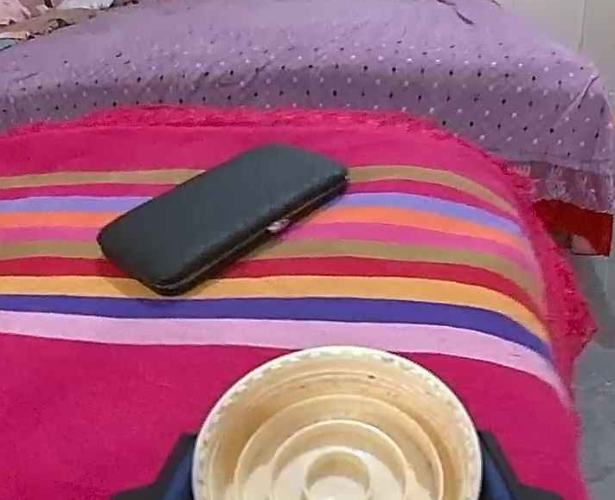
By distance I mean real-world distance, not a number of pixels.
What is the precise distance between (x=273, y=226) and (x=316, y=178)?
5.0 cm

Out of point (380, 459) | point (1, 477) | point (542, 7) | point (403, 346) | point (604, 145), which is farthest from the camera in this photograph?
point (542, 7)

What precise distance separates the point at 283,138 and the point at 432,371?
251 millimetres

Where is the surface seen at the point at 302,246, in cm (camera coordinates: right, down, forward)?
(-0.3, -0.2, 29.8)

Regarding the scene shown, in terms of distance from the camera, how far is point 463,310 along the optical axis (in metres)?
0.25

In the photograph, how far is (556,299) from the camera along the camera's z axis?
376 mm

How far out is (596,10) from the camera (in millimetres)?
1930

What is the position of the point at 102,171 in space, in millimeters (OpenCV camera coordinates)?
(-160, -63, 394)

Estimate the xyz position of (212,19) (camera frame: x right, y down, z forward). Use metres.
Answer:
(-0.295, -0.712, 1.518)

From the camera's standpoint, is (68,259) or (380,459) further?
(68,259)

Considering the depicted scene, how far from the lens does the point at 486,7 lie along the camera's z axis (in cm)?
173.4

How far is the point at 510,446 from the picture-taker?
182 mm

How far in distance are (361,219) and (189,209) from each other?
10.3cm

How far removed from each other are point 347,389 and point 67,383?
0.15 m

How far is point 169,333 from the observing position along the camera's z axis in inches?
9.57

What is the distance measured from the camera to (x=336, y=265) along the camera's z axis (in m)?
0.28

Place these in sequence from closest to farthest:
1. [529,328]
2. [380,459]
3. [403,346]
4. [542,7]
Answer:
[380,459]
[403,346]
[529,328]
[542,7]

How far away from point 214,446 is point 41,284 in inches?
8.84

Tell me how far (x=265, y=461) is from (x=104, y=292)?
0.631 feet

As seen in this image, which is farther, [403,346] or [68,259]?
[68,259]

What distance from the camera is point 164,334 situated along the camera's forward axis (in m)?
0.24

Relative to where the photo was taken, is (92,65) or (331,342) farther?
(92,65)

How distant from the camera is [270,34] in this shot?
1.10 m
